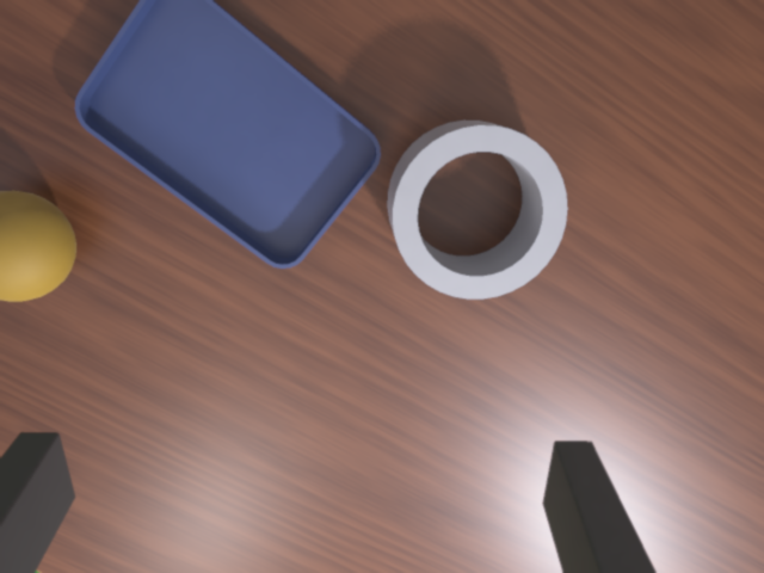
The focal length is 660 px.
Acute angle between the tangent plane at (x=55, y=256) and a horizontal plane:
63 degrees
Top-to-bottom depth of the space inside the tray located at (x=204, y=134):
1.7 cm
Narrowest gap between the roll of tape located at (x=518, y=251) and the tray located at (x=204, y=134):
1.3 cm
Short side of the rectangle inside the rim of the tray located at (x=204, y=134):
10.1 cm
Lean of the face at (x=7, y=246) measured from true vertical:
67 degrees
